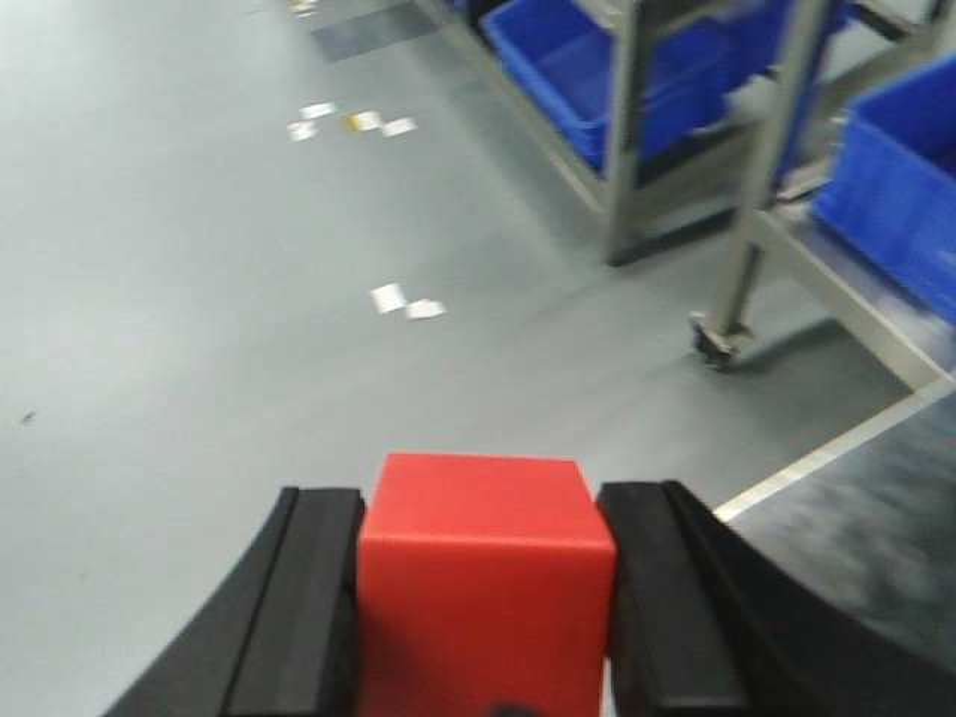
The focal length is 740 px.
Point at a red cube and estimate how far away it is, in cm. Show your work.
Pixel: (486, 553)
Endpoints: (357, 585), (611, 585)
Span in pixels = 611 - 357 = 254 px
Physical span ≈ 3.4 cm
Depth = focal length · physical span / span in pixels = 740 · 3.4 / 254 = 9.9 cm
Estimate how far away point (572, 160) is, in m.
1.59
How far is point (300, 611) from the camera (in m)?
0.09
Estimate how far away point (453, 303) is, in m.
1.27
